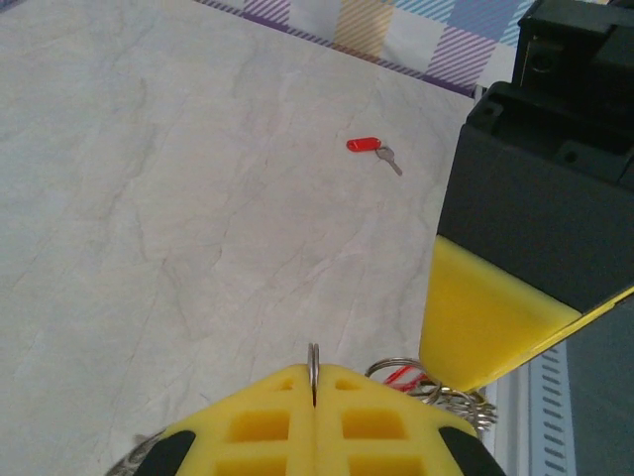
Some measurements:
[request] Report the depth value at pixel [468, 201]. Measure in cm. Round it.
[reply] roughly 10 cm
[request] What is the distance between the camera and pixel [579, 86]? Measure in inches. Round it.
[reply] roughly 4 in
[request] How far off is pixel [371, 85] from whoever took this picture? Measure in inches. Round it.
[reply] roughly 24 in
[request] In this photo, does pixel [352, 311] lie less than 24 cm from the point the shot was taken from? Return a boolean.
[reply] false
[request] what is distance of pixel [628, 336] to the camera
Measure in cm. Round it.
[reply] roughly 42 cm
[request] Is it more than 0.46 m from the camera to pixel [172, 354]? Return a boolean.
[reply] false
